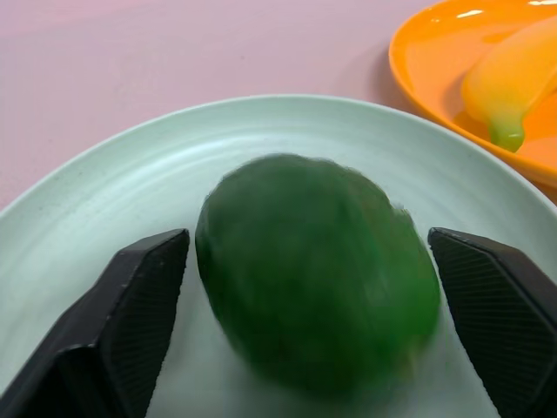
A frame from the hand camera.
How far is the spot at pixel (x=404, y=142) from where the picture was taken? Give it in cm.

15 cm

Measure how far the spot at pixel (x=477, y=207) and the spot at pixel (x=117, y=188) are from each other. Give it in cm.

15 cm

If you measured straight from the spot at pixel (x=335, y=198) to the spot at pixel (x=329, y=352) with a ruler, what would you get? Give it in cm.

3 cm

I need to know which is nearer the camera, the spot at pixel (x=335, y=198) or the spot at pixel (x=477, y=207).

the spot at pixel (x=335, y=198)

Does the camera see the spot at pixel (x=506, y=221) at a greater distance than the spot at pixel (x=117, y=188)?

no

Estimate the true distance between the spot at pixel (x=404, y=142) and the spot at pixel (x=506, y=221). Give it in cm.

5 cm

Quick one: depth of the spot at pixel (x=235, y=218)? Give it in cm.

8 cm

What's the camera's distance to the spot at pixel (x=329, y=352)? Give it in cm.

7 cm

